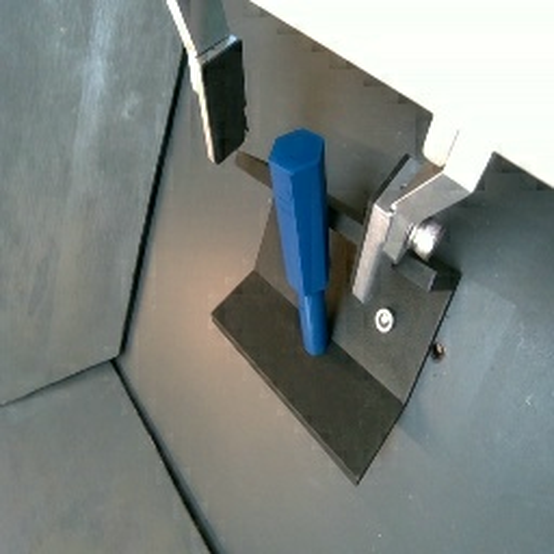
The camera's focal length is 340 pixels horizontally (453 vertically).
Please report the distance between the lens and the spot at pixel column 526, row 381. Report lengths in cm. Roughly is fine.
approximately 15 cm
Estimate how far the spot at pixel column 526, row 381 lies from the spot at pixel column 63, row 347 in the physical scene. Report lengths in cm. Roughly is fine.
approximately 41 cm
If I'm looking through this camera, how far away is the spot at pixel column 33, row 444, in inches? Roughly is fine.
approximately 14 in
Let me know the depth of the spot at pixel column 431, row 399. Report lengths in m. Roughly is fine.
approximately 0.17 m
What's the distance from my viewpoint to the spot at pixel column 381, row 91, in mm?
approximately 191 mm
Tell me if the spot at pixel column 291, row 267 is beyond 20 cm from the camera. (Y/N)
N
